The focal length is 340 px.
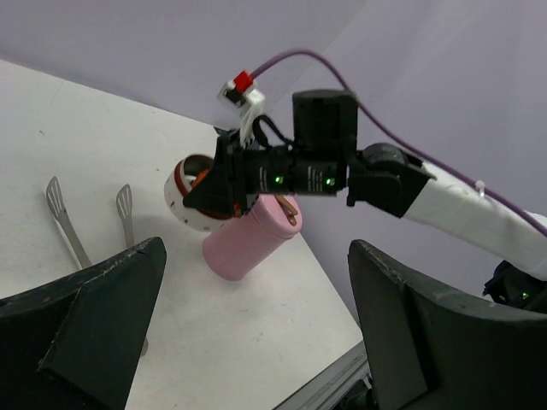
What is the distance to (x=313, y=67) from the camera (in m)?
0.973

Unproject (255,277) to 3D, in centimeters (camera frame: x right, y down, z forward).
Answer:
(-2.2, 13.8, 67.5)

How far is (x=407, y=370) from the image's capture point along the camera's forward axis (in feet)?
0.284

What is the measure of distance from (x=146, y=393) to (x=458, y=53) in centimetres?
89.3

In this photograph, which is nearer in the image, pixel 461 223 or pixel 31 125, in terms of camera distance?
pixel 461 223

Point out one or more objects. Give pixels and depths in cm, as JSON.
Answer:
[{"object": "bowl", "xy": [175, 197], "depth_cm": 47.1}]

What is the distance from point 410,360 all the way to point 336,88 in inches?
36.88

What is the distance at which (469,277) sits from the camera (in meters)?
0.732

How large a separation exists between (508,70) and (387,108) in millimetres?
255

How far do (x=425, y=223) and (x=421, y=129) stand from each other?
512 mm

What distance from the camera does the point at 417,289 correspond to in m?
0.086

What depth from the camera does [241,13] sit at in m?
0.740

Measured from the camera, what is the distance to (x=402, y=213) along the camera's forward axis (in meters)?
0.367

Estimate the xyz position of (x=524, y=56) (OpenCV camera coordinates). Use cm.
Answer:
(53.1, -31.3, 68.5)

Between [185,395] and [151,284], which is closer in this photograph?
[151,284]

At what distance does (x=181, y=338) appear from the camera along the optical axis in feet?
1.564

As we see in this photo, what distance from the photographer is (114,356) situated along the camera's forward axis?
105mm

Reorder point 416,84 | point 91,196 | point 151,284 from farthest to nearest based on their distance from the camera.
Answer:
1. point 416,84
2. point 91,196
3. point 151,284
